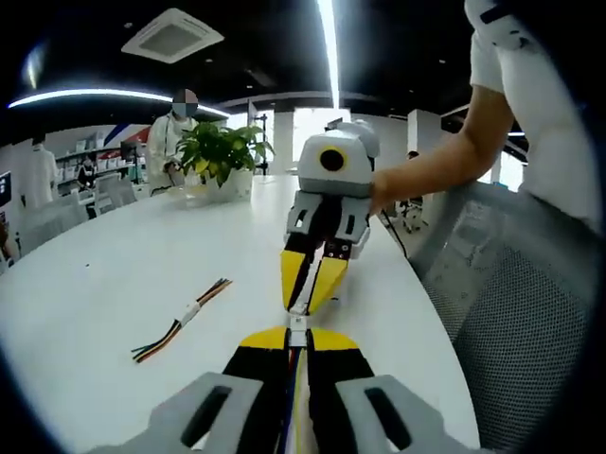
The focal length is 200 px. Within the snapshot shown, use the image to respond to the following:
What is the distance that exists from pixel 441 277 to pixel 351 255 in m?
0.175

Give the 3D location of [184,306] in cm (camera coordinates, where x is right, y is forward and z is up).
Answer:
(-13.4, 19.2, -8.2)

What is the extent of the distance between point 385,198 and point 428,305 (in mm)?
160

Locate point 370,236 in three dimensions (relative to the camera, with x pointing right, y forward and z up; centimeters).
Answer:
(15.2, 41.6, -0.3)

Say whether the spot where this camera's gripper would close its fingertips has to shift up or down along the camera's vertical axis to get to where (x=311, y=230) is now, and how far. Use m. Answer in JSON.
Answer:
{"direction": "up", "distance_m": 0.056}

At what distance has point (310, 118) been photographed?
4892 millimetres

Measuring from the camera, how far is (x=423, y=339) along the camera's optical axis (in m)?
0.152

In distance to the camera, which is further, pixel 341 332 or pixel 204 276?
pixel 204 276

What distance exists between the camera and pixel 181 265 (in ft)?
0.908

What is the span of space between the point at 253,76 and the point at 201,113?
7.165ft

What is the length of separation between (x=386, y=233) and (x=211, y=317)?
1.340 ft

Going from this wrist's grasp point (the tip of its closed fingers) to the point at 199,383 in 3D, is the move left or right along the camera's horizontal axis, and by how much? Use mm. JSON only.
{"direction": "left", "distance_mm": 30}

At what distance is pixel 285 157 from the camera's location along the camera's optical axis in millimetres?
5277

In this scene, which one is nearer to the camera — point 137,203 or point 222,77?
point 137,203

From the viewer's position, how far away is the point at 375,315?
0.637 feet

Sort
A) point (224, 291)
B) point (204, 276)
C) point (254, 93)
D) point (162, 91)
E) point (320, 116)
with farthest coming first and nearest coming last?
point (320, 116) > point (254, 93) > point (162, 91) > point (204, 276) > point (224, 291)

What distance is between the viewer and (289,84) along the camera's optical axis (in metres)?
3.767

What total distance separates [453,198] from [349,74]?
4280 millimetres

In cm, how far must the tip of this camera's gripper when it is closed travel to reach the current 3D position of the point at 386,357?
9.8

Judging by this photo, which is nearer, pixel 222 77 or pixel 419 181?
pixel 419 181

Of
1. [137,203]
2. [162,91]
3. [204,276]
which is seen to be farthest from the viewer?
[162,91]

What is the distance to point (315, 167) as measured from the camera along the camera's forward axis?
0.192 metres

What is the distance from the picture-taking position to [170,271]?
257 millimetres

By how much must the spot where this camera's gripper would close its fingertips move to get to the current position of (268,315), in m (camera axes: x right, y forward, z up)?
(-0.031, 0.071, -0.033)

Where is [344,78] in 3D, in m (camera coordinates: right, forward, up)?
(0.925, 3.174, 3.333)

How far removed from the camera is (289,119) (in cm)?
498.6

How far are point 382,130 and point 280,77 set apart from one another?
307.8cm
